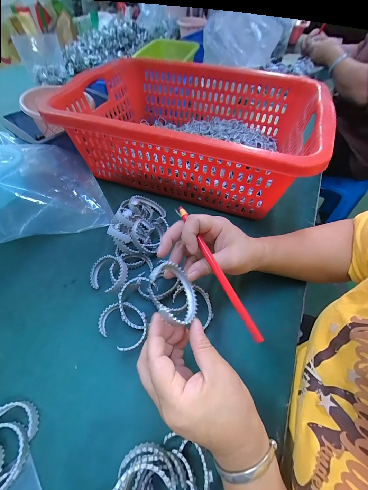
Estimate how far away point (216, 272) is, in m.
0.225
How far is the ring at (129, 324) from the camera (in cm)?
27.0
